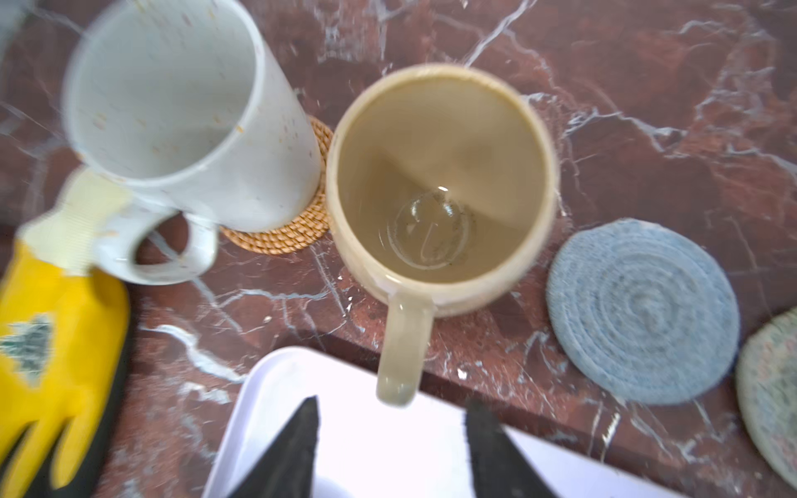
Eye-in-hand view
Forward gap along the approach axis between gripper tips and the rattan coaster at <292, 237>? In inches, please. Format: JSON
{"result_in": 4.9}
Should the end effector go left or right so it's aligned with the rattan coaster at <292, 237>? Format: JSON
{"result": "left"}
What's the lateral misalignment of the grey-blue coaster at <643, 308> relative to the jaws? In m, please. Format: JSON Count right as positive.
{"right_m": 0.162}
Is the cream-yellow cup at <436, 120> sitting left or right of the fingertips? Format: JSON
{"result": "right"}
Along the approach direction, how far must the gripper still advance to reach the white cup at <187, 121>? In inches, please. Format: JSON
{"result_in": 5.2}
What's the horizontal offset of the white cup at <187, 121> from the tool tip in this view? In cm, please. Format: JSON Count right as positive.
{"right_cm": -12.3}
